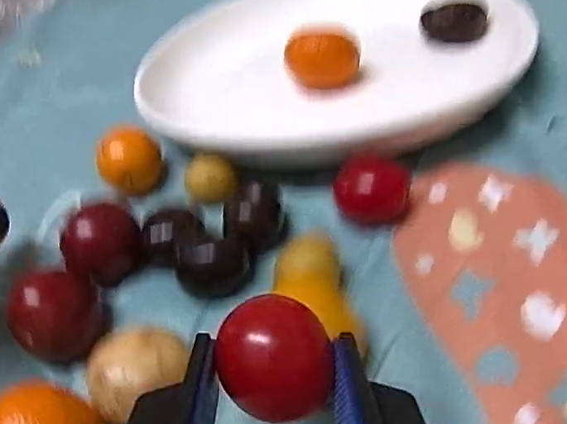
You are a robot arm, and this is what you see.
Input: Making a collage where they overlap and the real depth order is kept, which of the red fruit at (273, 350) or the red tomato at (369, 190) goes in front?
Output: The red fruit.
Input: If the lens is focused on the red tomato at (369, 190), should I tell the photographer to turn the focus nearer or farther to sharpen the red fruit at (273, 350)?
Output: Nearer.
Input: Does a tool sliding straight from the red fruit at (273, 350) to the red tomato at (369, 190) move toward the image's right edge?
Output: Yes.
